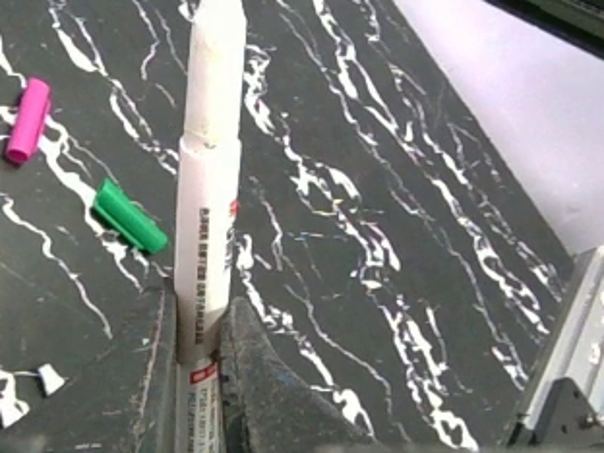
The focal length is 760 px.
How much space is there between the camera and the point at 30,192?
1.081 feet

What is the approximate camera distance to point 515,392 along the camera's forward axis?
1.779 feet

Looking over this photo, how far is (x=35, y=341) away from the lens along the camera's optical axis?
0.997ft

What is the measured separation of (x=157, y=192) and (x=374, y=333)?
0.526 feet

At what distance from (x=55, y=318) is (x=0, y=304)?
0.024m

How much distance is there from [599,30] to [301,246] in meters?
0.314

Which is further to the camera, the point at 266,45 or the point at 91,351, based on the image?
the point at 266,45

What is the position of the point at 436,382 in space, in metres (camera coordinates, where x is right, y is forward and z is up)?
(0.082, 0.483, -0.096)

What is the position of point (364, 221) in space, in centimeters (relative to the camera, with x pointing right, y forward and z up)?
(3.9, 49.9, 0.3)

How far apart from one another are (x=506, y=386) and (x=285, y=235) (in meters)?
0.203

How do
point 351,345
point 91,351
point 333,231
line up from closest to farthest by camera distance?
point 91,351, point 351,345, point 333,231

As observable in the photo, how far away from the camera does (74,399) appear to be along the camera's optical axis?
0.292 feet

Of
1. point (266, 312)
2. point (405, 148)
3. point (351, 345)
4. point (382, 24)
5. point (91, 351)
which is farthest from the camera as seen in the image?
point (382, 24)

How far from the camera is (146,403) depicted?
88mm

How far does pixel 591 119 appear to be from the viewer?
0.679m

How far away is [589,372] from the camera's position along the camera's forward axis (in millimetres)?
623

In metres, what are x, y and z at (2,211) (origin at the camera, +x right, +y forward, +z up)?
(-0.129, 0.316, 0.006)

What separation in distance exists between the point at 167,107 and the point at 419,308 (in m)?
0.209

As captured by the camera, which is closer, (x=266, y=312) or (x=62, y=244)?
(x=62, y=244)

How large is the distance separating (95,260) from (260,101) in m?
0.177

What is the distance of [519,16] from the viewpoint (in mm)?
157

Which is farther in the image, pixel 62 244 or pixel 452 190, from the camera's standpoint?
pixel 452 190

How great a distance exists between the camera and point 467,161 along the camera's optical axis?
0.629 m
